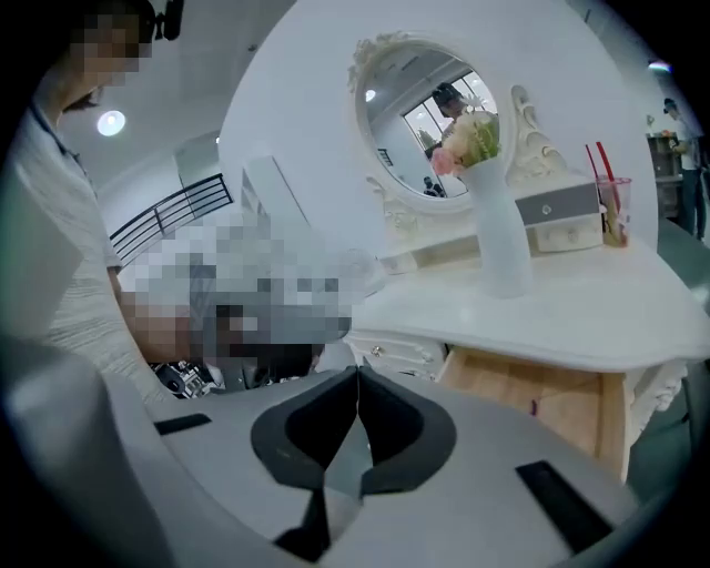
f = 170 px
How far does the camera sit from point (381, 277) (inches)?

25.1

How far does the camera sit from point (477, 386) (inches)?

10.4

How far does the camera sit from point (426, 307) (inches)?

14.8

